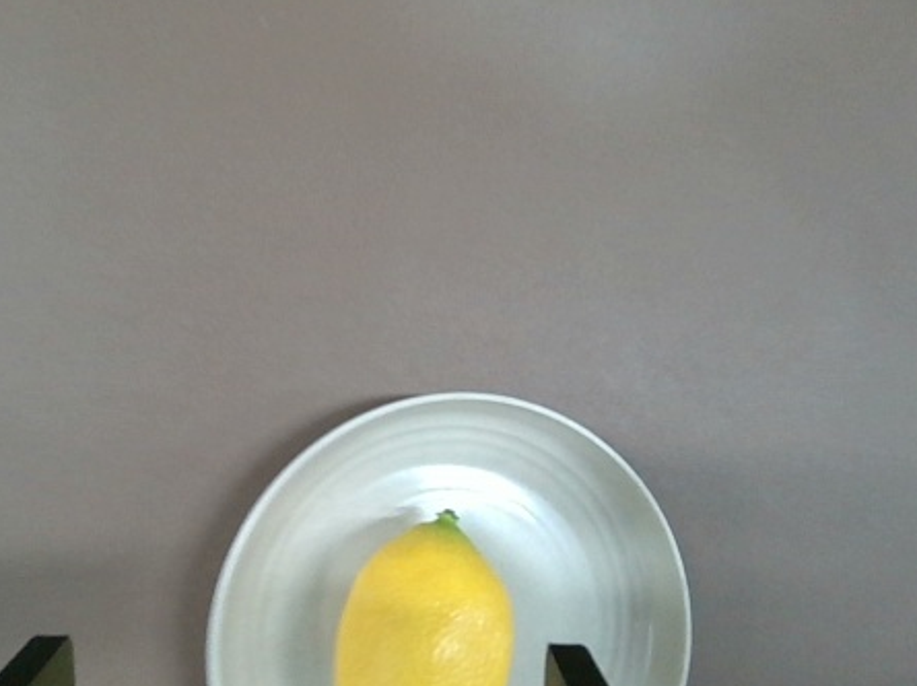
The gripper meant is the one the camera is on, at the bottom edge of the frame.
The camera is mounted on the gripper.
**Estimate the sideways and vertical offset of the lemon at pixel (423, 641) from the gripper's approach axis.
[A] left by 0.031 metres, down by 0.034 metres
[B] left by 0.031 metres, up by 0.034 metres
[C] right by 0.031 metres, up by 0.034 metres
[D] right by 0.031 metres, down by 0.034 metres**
D

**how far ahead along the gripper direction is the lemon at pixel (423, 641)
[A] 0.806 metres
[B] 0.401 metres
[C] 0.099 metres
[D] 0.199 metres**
C

